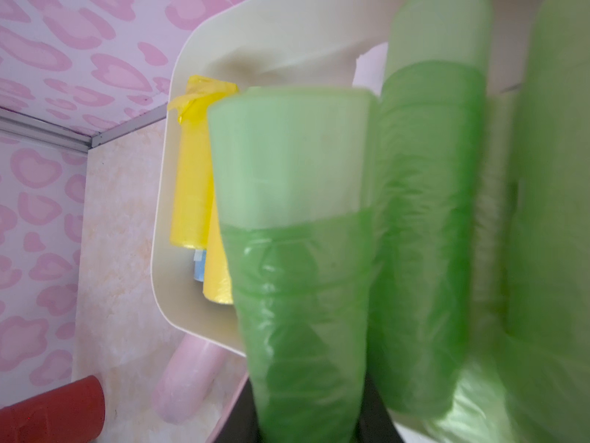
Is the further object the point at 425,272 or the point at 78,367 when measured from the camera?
the point at 78,367

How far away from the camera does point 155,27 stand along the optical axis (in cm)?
27.4

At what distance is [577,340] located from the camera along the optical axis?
5.9 cm

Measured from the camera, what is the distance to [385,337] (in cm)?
9.0

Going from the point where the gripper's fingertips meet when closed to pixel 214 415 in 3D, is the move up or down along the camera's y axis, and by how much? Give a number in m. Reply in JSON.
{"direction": "down", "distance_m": 0.159}

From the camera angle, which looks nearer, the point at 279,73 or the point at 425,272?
the point at 425,272

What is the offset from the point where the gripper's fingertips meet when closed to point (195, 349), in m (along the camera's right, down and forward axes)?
(-0.101, 0.067, 0.153)

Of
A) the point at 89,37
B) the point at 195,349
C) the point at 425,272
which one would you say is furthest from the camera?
the point at 89,37

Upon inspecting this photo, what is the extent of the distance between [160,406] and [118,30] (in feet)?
1.263

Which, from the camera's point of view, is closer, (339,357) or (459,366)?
(339,357)

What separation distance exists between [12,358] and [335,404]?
0.708 meters

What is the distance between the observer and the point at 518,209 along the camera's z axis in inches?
3.14

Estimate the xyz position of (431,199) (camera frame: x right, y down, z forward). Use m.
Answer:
(0.049, -0.007, 0.087)

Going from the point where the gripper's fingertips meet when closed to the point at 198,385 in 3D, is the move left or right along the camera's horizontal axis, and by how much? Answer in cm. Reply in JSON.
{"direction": "left", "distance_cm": 9.9}

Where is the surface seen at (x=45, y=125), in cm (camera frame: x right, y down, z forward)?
(-48.4, -17.3, 49.5)

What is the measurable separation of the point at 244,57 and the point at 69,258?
1.894 feet

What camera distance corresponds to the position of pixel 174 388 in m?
0.260

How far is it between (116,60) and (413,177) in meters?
0.400

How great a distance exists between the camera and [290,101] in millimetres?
51

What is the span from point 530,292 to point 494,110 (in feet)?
0.213

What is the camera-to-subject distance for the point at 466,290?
90mm

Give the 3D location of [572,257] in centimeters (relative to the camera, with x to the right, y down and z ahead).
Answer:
(7.2, 0.9, 6.2)

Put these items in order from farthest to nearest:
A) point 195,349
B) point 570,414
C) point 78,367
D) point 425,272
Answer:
point 78,367 → point 195,349 → point 425,272 → point 570,414

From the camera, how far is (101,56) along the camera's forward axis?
0.320 metres

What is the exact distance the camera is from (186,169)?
211 millimetres

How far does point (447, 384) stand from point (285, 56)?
264mm

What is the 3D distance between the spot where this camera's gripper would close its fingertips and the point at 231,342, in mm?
111
